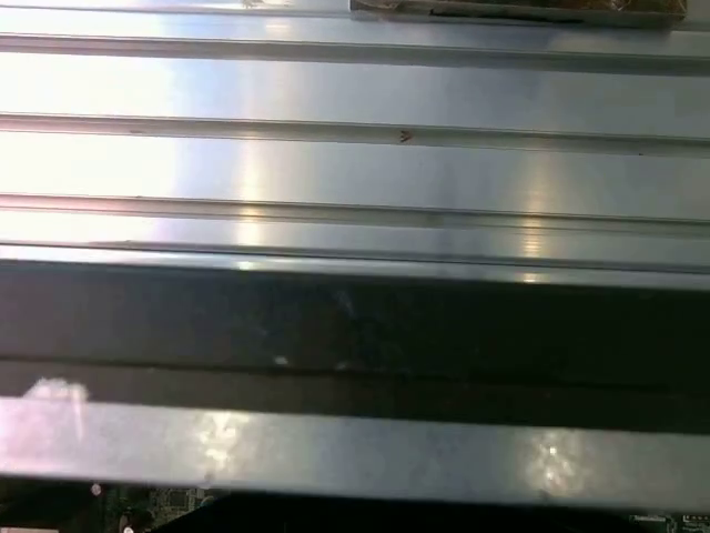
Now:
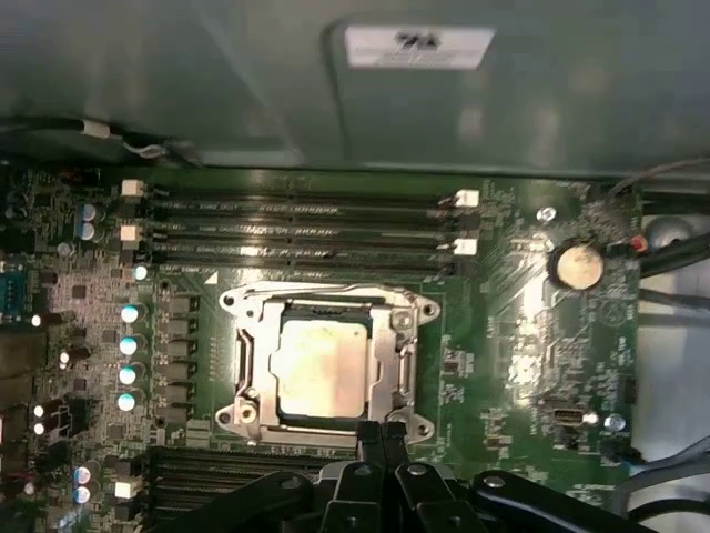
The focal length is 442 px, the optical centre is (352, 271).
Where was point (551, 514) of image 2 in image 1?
on the gripper
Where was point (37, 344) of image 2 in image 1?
[94, 513]
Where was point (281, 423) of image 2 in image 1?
out of view
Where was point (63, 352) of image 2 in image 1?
[128, 527]
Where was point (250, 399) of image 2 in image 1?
out of view
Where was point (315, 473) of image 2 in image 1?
out of view
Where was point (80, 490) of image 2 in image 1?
out of view
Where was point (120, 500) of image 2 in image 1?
out of view
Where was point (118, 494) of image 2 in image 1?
out of view
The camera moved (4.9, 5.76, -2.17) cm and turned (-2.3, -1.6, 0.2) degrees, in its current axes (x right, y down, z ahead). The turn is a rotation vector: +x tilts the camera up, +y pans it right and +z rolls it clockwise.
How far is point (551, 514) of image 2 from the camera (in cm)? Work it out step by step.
Same point in image 1: it moves with the camera, so can't triangulate
Estimated depth ~ 9.2 cm
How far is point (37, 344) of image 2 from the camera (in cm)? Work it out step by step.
Same point in image 1: (94, 513)
Lens distortion: small
Corrected for the turn = (94, 513) rotated by (2.3, 1.6, -0.2) degrees = (116, 488)
Disparity in y = 488 - 344 = 144 px
Pixels from centre = 488 - 271 = 217 px
Depth = (focal length * move down - pixels from centre * move ahead) / disparity = (442 * 5.76 - 217 * (-2.17)) / 144 = (2545.92 - (-470.89)) / 144 = 3016.81 / 144 = 21.0 cm
